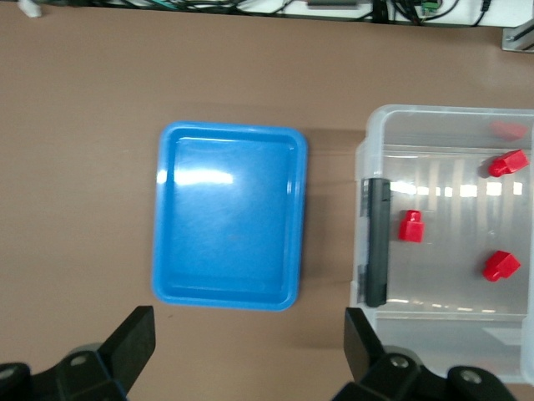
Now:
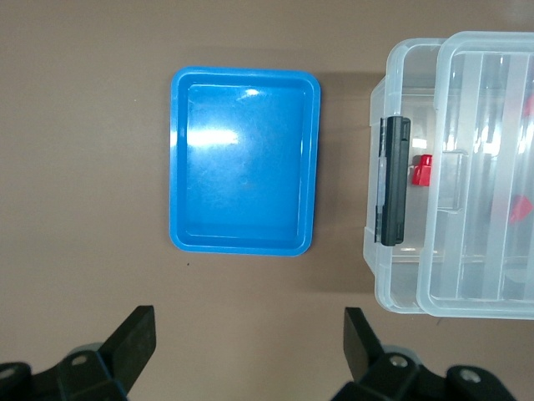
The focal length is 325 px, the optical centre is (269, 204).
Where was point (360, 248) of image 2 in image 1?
[346, 303]
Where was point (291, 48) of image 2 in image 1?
[279, 106]
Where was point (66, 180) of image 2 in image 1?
[50, 228]
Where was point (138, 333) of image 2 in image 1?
on the gripper
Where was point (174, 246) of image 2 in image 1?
[156, 297]
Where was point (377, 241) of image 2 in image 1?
[361, 301]
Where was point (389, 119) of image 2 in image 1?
[370, 180]
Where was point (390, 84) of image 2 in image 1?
[370, 146]
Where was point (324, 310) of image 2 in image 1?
[309, 367]
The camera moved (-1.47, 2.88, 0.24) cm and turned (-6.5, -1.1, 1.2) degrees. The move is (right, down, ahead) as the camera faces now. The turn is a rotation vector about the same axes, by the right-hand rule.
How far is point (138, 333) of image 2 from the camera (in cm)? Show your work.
Same point in image 1: it moves with the camera, so can't triangulate
Depth by eye ≈ 13.2 cm
